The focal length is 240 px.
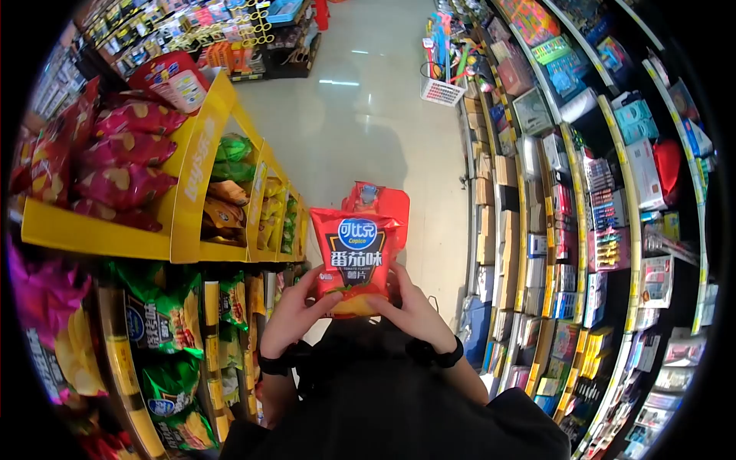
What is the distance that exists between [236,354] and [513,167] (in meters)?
1.684

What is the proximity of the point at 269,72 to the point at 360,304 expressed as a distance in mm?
2118

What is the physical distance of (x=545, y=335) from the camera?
76.7cm

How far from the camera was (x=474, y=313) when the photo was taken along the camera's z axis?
4.478 ft

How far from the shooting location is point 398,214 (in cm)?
108.5

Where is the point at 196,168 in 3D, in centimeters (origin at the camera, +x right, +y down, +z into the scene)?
(-28.1, -9.4, 30.7)

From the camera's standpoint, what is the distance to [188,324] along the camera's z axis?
278 millimetres

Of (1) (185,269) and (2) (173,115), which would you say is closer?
(2) (173,115)

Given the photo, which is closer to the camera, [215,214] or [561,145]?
[215,214]

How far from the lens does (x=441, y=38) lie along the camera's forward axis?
56.61 inches

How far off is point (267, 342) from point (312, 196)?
4.619ft

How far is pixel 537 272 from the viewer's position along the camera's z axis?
97.6 cm

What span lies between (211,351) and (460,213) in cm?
171.6

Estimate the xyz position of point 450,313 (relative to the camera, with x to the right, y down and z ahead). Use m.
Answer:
(0.628, 0.662, 1.584)

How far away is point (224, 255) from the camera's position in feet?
1.443

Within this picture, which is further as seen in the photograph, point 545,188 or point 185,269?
point 545,188

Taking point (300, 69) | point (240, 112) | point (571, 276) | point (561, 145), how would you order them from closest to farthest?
point (240, 112) < point (571, 276) < point (561, 145) < point (300, 69)

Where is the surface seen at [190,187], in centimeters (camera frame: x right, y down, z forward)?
(-28.2, -6.0, 29.9)

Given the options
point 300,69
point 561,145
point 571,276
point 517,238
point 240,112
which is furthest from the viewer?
point 300,69

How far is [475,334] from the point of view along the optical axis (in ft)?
4.404

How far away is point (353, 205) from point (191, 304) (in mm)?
811

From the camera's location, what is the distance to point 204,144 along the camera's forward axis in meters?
0.320

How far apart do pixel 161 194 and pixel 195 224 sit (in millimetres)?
99
